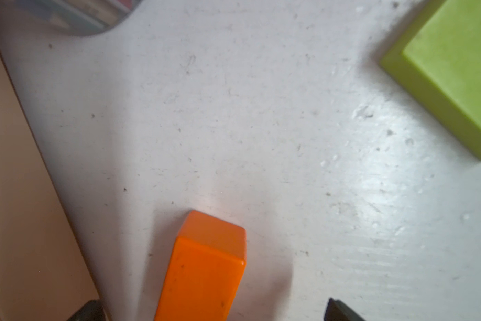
- camera to the orange block near (198, 291) distance pls
Roughly is fine.
- 4 inches
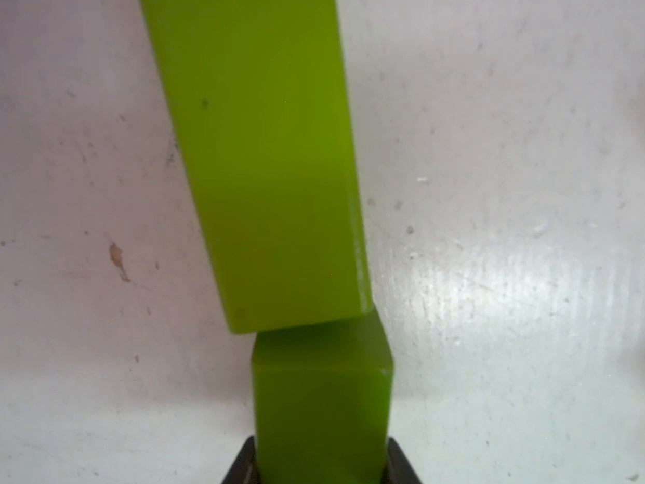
- camera to the green block near (321, 386) distance pls
Roughly is fine.
- 3 inches
